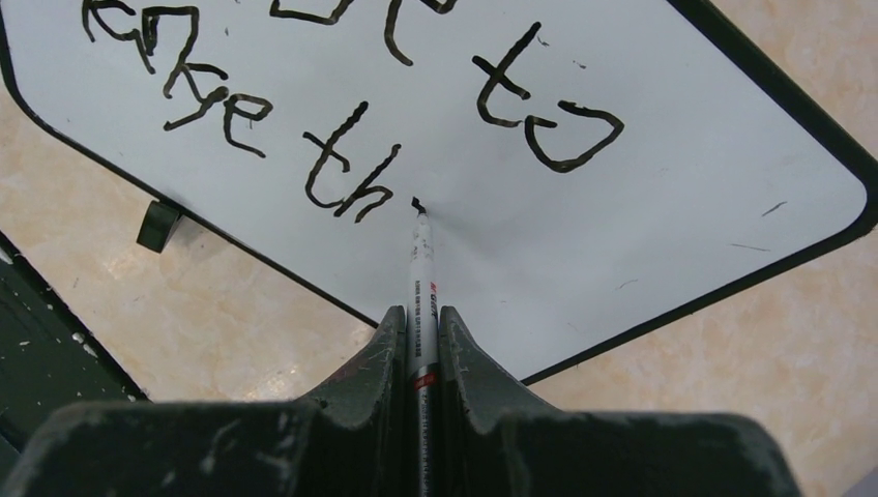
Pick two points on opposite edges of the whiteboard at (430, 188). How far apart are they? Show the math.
Real size: about 29.7 cm
Edges: (147, 188), (866, 188)
Size in the image = 866 - 147 = 719 px
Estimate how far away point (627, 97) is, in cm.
13.4
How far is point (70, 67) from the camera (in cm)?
19.2
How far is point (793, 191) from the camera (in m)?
0.14
